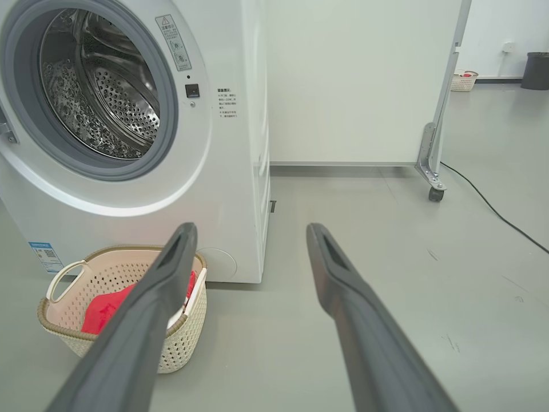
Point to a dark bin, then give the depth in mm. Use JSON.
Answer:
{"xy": [541, 68], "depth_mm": 2515}

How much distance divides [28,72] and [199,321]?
54.5cm

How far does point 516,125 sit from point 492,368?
1.663 metres

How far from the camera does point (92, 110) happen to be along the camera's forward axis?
0.715 m

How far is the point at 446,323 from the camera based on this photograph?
1.938 feet

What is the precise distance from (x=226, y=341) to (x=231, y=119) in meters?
0.414

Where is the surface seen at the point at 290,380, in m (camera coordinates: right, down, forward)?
(0.027, 0.299, 0.483)

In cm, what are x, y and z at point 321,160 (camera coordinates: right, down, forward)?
(17.7, -17.4, 111.0)

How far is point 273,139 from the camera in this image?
1067 millimetres

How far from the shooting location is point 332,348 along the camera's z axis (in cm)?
53.6

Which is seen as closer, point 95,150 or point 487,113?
point 95,150

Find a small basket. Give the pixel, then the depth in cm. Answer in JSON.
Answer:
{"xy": [464, 80], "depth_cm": 250.6}

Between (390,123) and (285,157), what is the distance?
15.07 inches

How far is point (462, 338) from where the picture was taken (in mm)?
562

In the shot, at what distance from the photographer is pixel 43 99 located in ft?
1.576

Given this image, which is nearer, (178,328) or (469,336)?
(178,328)

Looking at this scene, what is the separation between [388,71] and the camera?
93.2cm

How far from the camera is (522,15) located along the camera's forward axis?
2.445m

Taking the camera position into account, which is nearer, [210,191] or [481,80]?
[210,191]
